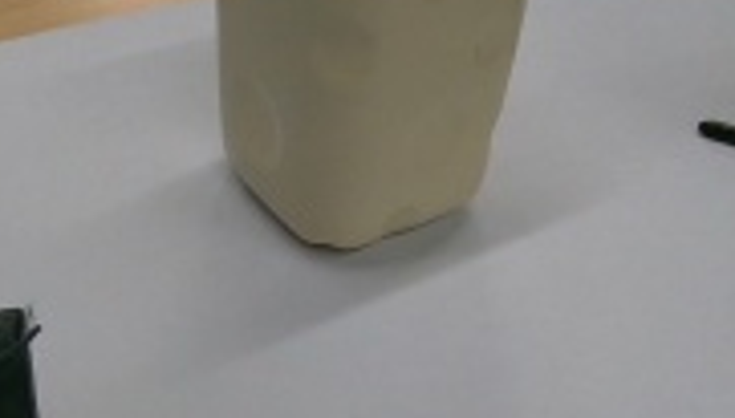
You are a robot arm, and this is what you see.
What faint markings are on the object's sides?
Faint round shapes

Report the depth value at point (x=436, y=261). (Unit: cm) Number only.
31.4

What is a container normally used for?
It is normally used for holding things.

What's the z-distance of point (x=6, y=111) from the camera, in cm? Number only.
36.2

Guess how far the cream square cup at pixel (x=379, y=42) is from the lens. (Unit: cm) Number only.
25.6

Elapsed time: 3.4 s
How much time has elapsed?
3.4 s have elapsed.

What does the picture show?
The lower part of a cream, square-sided container with rounded corners stands on a light grey surface, with dark objects at the left and right edges.

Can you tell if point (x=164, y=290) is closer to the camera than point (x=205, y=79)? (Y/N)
Y

